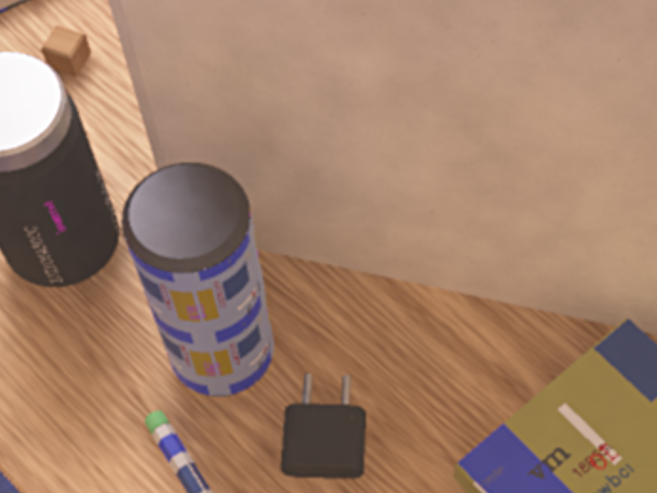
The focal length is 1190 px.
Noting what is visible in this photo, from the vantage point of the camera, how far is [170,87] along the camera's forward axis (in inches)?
20.93

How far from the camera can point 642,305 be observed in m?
0.582

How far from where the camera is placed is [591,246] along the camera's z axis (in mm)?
550

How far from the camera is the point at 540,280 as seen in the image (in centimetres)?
58.8

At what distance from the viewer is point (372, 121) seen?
513 millimetres

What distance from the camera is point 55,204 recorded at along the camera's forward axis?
56.3 centimetres

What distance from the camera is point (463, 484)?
0.561 meters

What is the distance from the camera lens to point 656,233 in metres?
0.527
